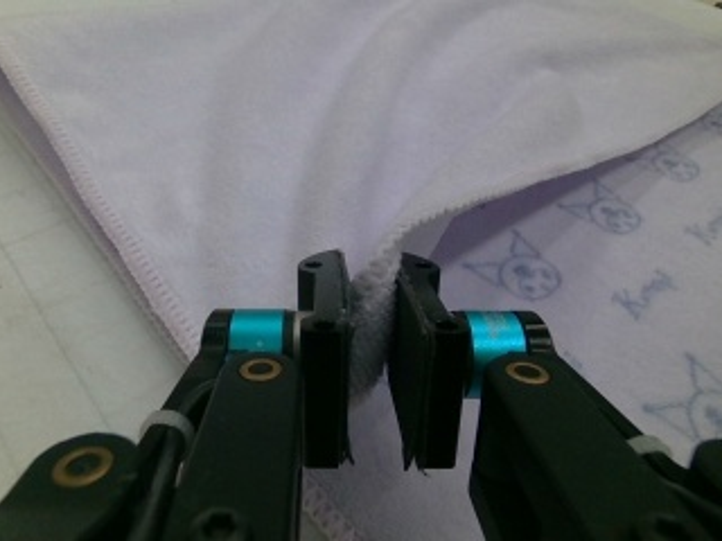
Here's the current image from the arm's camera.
> How far into the scene is the surface at [84, 375], counting from the camera?
(A) 22.1 cm (B) 41.4 cm (C) 11.8 cm
(C)
> How far into the scene is the surface at [488, 406], counting from the camera?
(A) 7.1 cm (B) 13.1 cm (C) 3.9 cm
(A)
> How far into the scene is the surface at [583, 361], counting from the camera?
(A) 3.5 cm (B) 7.1 cm (C) 14.5 cm (D) 29.7 cm
(C)
> How far into the scene is the surface at [267, 289], counting from the camera?
(A) 12.7 cm (B) 27.9 cm (C) 61.3 cm (D) 5.8 cm
(A)
> How far into the scene is the surface at [705, 336], counting from the camera?
(A) 15.7 cm (B) 31.0 cm
(A)
